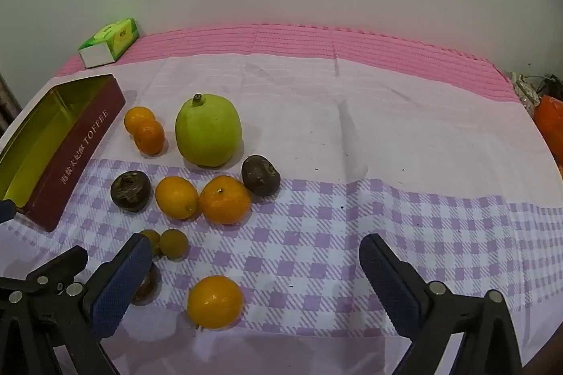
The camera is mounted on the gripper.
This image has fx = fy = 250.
Splitting the photo down the middle, which half would be wrong to throw away if the green tissue box at <113, 39> is needed, right or left?
A. right
B. left
B.
If the cloth at <407, 142> were knocked straight sideways toward the closer of the photo's left and right edges, which edge would it head for, right or left?
A. left
B. right
B.
